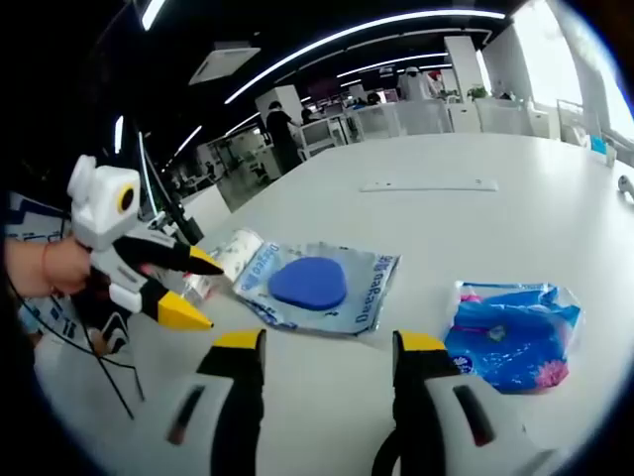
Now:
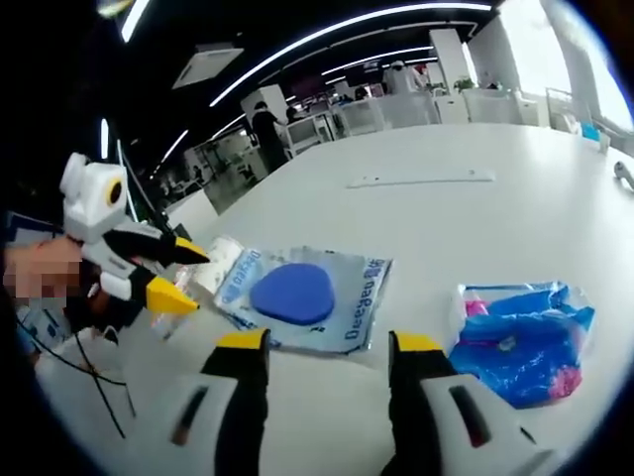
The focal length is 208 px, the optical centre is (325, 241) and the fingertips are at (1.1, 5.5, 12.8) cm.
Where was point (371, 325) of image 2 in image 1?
[379, 310]
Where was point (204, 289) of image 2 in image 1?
[224, 276]
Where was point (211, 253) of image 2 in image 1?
[233, 244]
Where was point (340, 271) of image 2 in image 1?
[352, 265]
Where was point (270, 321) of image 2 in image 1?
[287, 307]
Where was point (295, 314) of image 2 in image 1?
[310, 301]
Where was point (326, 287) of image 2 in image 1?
[339, 278]
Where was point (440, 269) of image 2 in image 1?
[442, 266]
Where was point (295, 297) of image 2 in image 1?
[310, 287]
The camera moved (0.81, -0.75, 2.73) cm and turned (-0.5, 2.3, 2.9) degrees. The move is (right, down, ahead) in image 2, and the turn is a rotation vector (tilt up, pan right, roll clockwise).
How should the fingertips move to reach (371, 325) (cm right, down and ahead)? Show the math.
In image 1: (379, 310)
Lens distortion: too large to triangulate
Estimated depth ~ 14.4 cm
Right of the camera ~ 3.4 cm
Down from the camera ~ 6.3 cm
Offset = (right, down, depth) - fingertips = (3.4, 6.3, 14.4) - (1.1, 5.5, 12.8) = (2.3, 0.8, 1.6) cm
Would closing now pinch that exact spot? no
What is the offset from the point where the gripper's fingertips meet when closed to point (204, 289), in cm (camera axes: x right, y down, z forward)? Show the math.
In image 1: (224, 276)
Lens distortion: too large to triangulate
Estimated depth ~ 24.5 cm
Right of the camera ~ -16.5 cm
Down from the camera ~ 6.6 cm
Offset = (right, down, depth) - fingertips = (-16.5, 6.6, 24.5) - (1.1, 5.5, 12.8) = (-17.6, 1.1, 11.7) cm
Would closing now pinch that exact spot? no
